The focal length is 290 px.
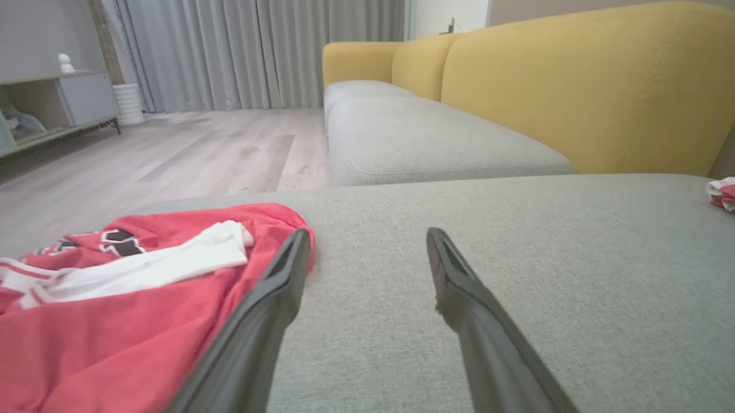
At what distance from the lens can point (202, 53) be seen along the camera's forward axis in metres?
3.215

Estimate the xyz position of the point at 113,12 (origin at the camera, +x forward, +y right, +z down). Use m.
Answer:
(2.864, -2.552, -1.955)

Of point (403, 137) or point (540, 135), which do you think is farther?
point (540, 135)

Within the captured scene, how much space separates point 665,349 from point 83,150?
293.3 centimetres

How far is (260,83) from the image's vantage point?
3.436m

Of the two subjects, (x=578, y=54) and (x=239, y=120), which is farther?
(x=239, y=120)

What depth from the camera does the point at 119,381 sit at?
0.517ft

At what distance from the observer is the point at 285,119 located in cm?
293.6

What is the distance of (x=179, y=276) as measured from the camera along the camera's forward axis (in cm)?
21.0

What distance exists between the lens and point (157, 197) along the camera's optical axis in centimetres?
132.8

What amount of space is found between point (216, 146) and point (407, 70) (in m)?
1.487

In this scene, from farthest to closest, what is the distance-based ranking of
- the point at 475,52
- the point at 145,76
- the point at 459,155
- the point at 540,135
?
the point at 145,76, the point at 475,52, the point at 540,135, the point at 459,155

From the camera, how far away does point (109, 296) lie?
18.9cm

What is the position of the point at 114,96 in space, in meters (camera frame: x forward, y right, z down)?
(2.382, -2.093, -0.916)

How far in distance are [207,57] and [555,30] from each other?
3.521 m

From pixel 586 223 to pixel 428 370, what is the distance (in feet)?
0.863

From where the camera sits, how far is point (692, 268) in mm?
251

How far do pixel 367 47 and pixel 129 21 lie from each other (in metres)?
2.536

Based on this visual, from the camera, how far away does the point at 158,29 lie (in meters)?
3.055

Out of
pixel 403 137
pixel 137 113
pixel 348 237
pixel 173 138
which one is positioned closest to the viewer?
pixel 348 237

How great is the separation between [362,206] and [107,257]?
257mm

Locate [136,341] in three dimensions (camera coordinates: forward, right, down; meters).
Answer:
(0.180, -0.149, 0.087)
